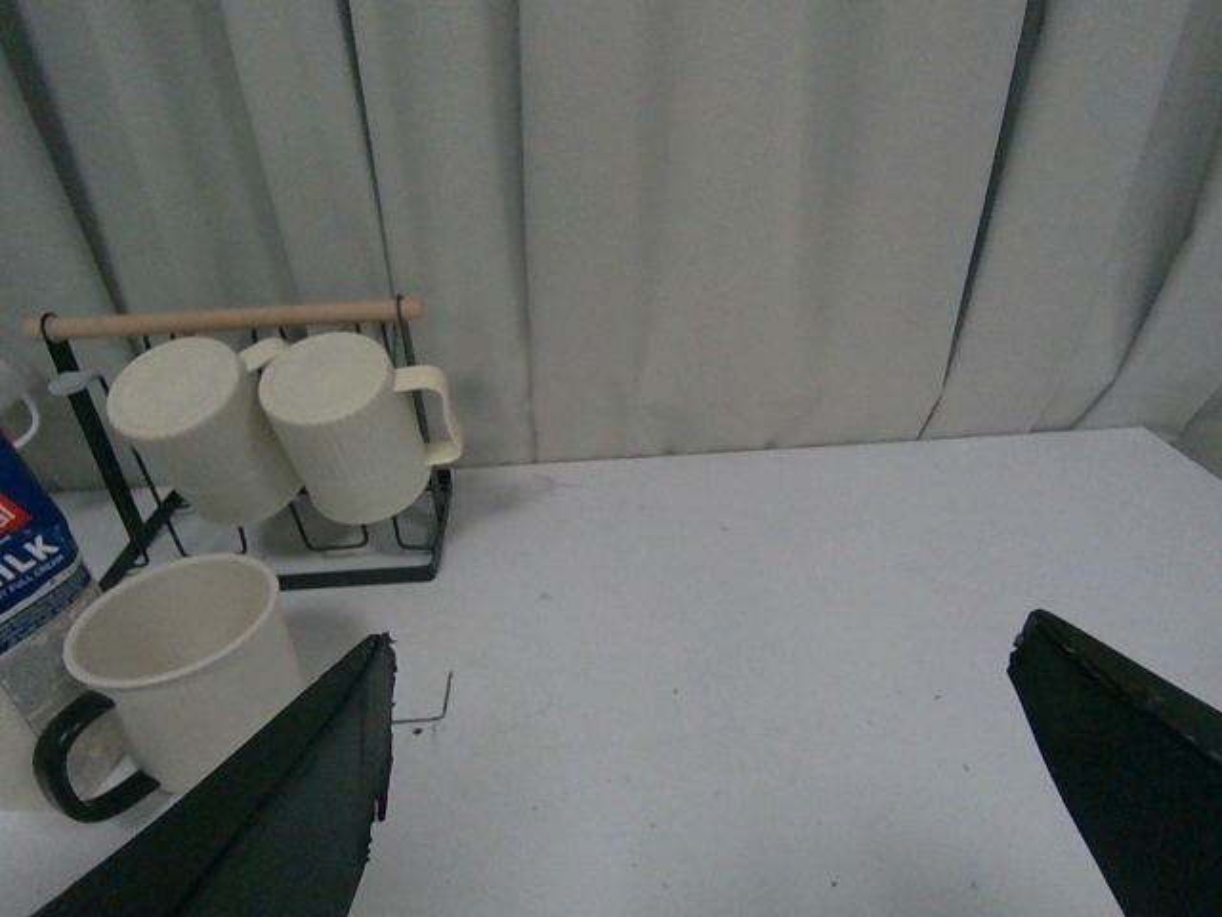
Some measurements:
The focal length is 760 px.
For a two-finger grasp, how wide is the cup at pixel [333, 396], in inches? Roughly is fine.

The true width of the cup at pixel [333, 396] is 4 inches.

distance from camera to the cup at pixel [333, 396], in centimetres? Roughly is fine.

Relative to the camera, the cup at pixel [333, 396] sits at a depth of 43 centimetres.

